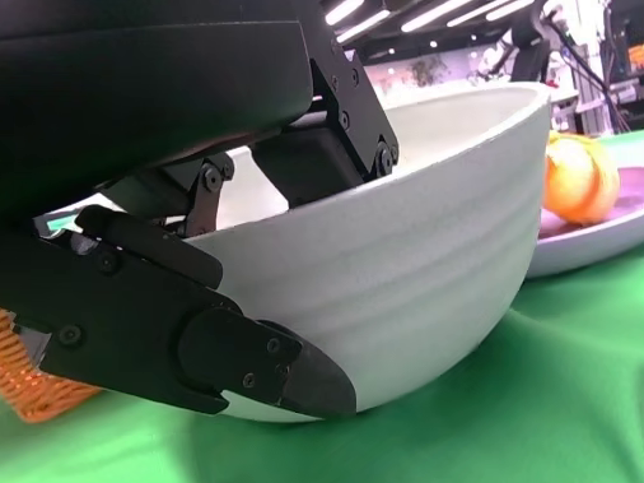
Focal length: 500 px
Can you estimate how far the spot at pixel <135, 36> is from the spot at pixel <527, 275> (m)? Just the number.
0.245
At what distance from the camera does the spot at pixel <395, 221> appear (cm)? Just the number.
13.3
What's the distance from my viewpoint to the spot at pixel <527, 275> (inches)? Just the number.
10.6
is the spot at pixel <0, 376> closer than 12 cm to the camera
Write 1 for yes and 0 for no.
0
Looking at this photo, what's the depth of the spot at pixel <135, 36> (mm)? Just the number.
74
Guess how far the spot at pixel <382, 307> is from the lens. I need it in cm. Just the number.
14.7
